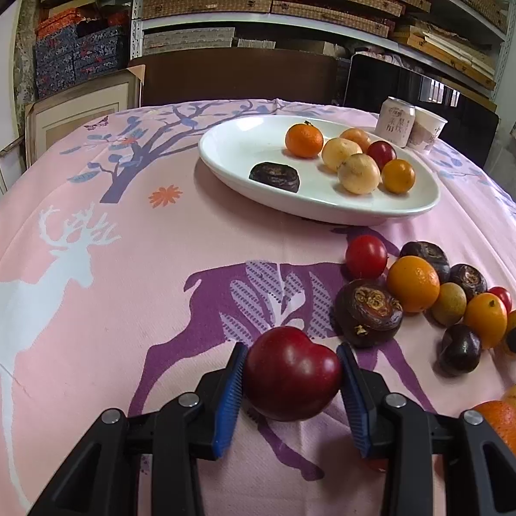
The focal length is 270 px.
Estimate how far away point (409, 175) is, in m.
0.24
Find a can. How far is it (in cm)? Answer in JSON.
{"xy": [397, 116], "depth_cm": 37.0}
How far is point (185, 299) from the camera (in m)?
0.15
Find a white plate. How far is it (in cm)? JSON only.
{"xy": [231, 147], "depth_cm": 26.5}
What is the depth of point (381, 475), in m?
0.10
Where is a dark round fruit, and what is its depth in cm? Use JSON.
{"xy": [368, 314], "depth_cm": 13.8}
